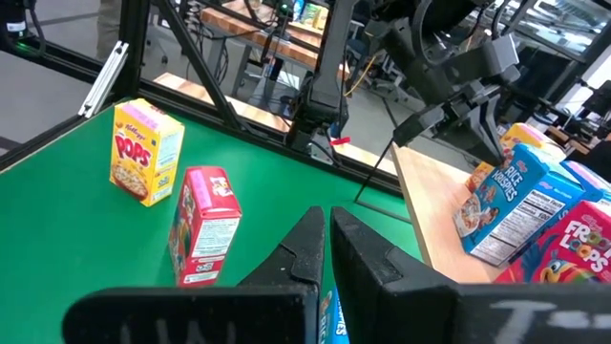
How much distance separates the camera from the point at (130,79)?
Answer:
Approximately 60.3 cm.
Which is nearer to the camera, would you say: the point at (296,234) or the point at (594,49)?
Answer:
Looks like the point at (296,234).
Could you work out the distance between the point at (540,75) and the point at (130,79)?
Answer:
About 540.1 cm.
